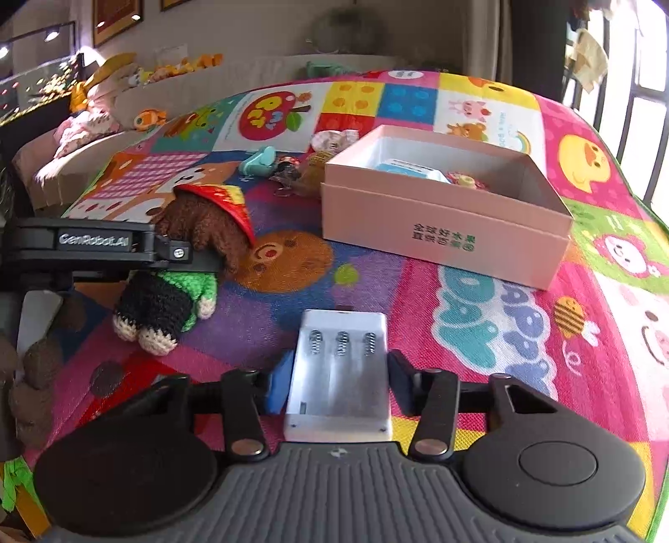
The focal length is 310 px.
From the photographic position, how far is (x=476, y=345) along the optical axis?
181 mm

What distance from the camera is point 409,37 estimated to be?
39.41 inches

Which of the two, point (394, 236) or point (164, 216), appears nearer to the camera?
point (164, 216)

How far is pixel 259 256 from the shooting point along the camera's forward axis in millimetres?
252

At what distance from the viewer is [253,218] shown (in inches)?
11.91

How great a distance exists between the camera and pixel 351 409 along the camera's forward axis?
0.362 ft

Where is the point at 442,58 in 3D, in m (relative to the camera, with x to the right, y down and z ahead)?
(0.436, -0.958, 1.023)

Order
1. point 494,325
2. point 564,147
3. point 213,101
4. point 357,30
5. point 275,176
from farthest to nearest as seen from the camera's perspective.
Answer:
1. point 213,101
2. point 357,30
3. point 564,147
4. point 275,176
5. point 494,325

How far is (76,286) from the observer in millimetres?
215

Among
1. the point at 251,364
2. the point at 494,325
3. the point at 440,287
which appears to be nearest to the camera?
the point at 251,364

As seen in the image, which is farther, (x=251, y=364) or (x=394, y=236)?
(x=394, y=236)

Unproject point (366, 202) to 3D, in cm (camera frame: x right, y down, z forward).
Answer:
(2.0, -6.1, 23.2)

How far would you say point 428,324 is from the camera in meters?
0.195

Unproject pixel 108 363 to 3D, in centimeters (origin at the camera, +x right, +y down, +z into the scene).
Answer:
(-15.4, 5.4, 15.9)

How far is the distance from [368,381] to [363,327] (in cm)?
2.7

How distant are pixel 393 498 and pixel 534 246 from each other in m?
0.220

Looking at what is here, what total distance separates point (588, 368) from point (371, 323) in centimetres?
16.3

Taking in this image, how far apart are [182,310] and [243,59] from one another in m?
1.613

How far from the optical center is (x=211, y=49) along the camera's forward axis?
1239mm

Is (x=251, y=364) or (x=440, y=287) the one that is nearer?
(x=251, y=364)

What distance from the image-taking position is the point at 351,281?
228mm

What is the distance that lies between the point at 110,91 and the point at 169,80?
59.2 cm

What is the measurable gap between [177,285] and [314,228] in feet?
0.490
